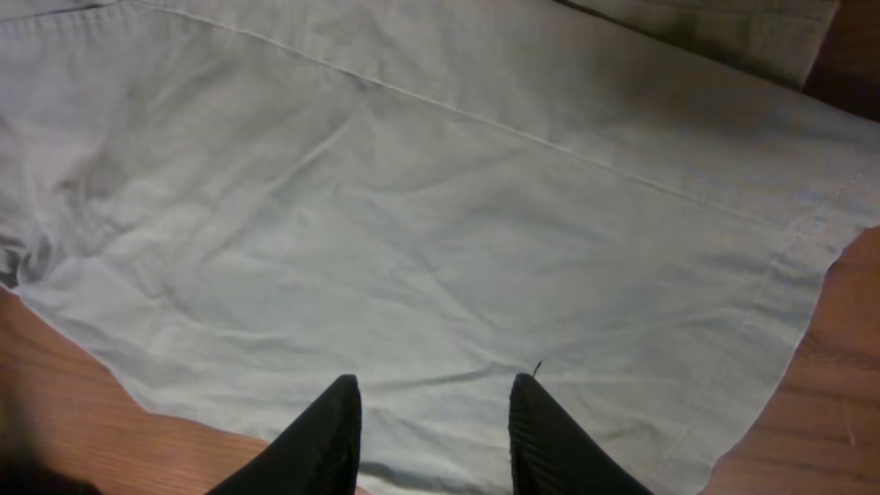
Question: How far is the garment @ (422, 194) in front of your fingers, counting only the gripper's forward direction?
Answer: approximately 5.5 in

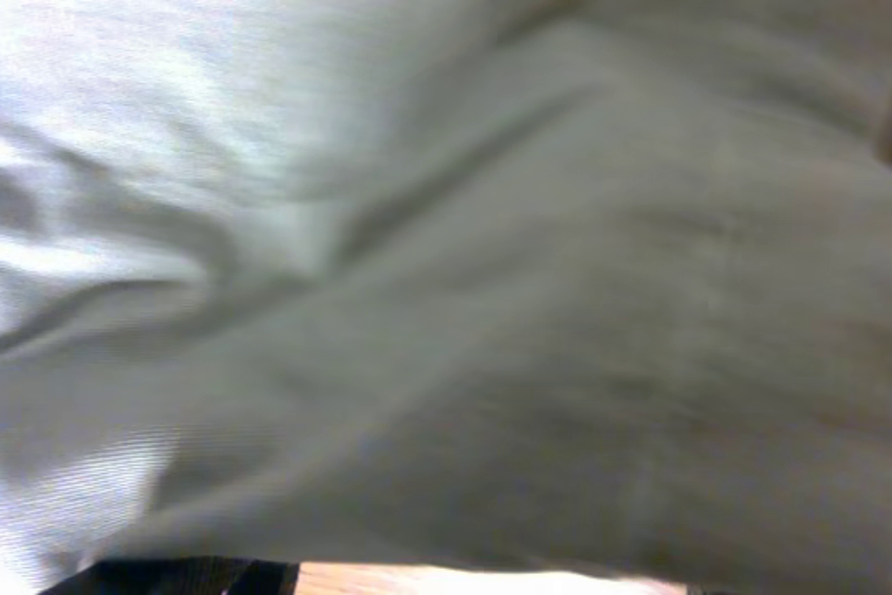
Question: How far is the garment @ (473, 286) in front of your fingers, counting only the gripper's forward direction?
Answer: approximately 0.5 in

